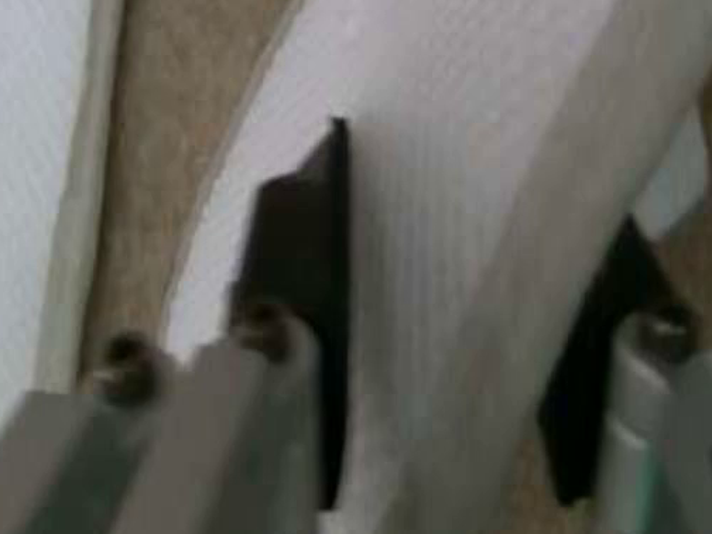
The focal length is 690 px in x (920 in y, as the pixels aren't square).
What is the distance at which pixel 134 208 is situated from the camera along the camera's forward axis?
0.18m

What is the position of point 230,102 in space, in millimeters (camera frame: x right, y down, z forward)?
(-32, -32, 174)

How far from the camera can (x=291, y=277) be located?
0.09 m

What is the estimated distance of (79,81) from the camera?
179mm

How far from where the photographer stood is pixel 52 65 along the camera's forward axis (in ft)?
0.58

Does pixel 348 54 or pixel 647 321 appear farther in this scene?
pixel 348 54

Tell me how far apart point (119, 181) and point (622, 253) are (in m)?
0.14

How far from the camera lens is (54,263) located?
18.2 centimetres

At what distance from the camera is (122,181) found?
0.616 ft

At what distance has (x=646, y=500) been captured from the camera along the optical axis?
0.282ft

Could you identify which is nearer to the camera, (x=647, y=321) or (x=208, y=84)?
(x=647, y=321)

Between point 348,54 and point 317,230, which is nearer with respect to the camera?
point 317,230

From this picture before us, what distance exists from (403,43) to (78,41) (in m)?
0.10

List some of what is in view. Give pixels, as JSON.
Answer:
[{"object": "white slipper", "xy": [506, 23]}]

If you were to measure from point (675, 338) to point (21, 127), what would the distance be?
160 millimetres

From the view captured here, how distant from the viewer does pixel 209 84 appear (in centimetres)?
17.6

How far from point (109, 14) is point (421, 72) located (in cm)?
10.7

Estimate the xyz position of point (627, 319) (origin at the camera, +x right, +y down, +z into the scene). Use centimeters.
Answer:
(3.4, 0.5, 8.6)
